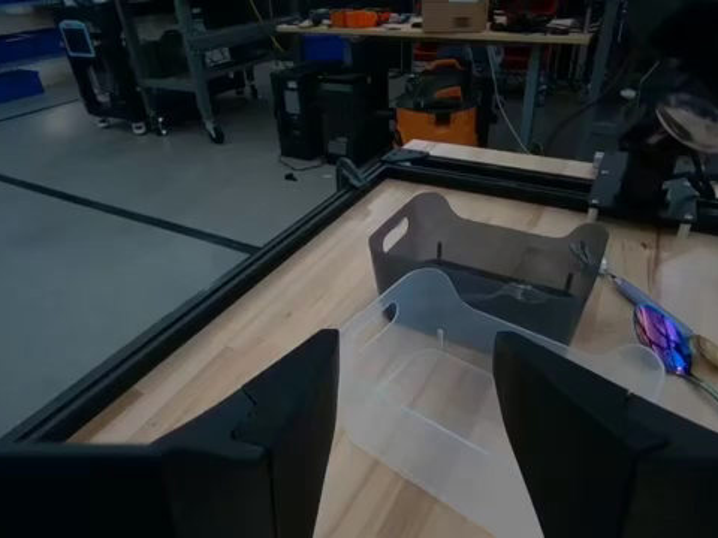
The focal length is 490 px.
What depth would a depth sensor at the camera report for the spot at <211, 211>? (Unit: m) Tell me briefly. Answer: About 2.67 meters from the camera.
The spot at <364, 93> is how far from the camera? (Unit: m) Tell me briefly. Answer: About 2.93 meters.
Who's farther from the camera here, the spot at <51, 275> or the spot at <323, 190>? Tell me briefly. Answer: The spot at <323, 190> is farther.
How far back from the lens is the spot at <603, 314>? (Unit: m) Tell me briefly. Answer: 0.47 meters from the camera.
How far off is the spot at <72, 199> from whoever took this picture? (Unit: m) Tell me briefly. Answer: Approximately 2.90 meters.
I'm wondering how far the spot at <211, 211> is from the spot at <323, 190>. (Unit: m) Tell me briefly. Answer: Around 0.63 meters, point to point.
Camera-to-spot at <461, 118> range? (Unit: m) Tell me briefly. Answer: 2.70 meters or so.
